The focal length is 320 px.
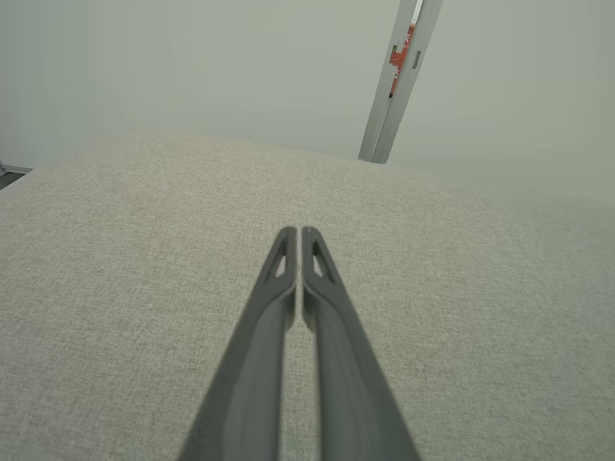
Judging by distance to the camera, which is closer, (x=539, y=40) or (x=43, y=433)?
(x=43, y=433)

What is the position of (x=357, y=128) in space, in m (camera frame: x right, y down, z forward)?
(0.119, -0.246, 0.747)

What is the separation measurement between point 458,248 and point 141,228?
0.967 ft

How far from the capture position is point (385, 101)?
0.713m

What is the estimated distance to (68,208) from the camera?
0.896ft

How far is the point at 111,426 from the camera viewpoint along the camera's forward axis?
15.5cm

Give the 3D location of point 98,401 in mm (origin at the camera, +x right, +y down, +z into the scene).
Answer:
(-113, 93, 161)

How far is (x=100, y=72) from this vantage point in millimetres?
666

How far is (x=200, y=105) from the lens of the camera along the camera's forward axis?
714 mm

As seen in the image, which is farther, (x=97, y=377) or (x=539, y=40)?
(x=539, y=40)

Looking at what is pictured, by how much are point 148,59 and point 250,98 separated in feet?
0.787

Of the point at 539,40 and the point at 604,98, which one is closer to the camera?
the point at 539,40

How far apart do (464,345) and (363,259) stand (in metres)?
0.097

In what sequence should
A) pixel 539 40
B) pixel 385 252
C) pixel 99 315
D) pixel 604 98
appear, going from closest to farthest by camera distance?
pixel 99 315, pixel 385 252, pixel 539 40, pixel 604 98

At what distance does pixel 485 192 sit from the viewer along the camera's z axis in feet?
1.434

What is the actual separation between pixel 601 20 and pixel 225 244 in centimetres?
86.2

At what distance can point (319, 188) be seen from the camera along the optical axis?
0.361m

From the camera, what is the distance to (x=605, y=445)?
0.192 m

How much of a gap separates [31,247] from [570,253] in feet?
1.677

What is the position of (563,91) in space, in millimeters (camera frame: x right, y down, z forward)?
(568, -308, 691)

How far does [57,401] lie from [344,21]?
0.722 m

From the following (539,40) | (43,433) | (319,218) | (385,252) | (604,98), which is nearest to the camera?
(43,433)

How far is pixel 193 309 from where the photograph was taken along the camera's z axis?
0.693 feet
